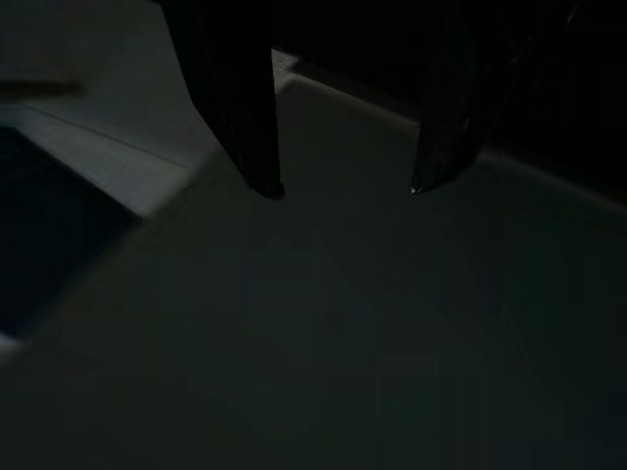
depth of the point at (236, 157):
7cm
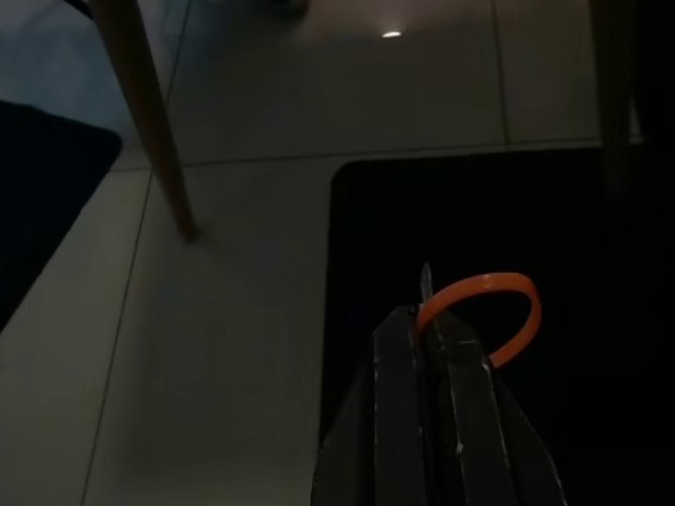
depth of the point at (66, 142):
110cm
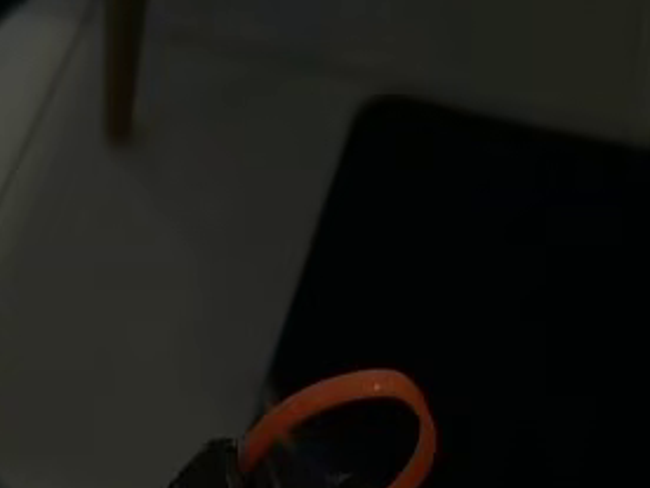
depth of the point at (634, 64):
97cm
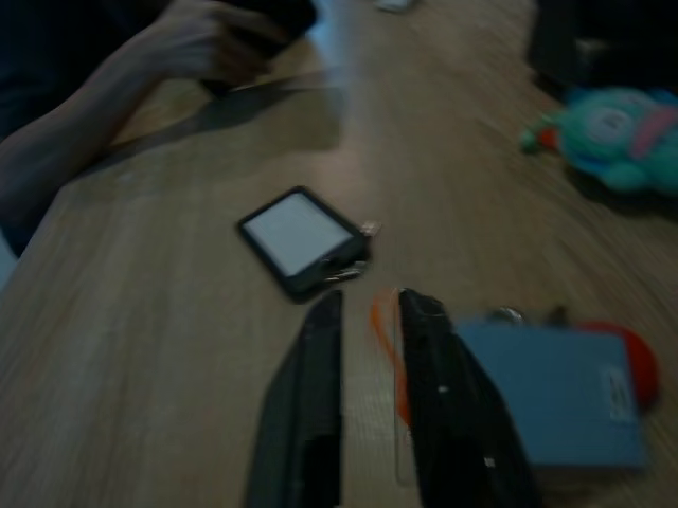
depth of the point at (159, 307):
28cm
